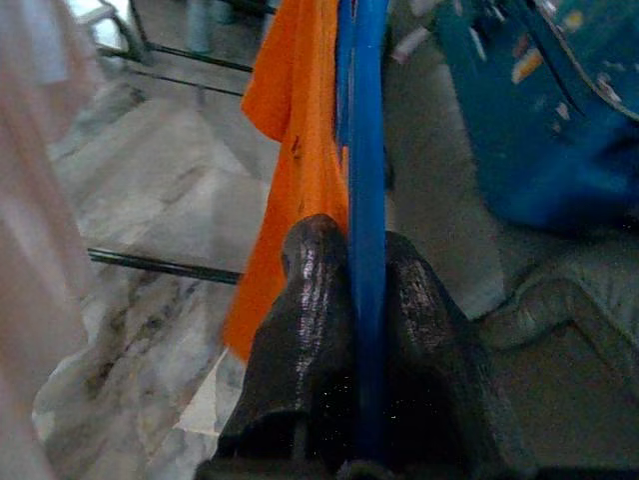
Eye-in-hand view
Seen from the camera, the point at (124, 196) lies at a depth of 94.9cm.
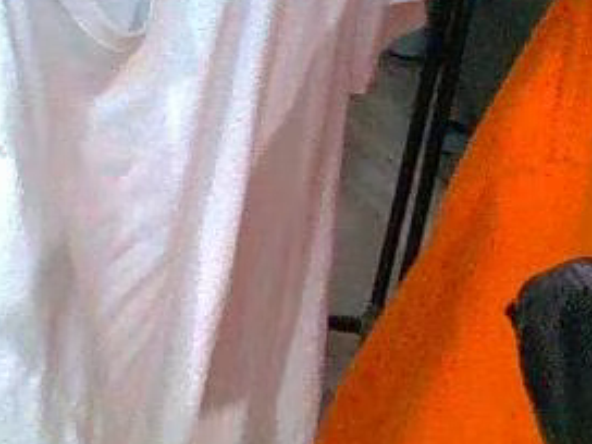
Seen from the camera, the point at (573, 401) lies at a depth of 9.5cm.
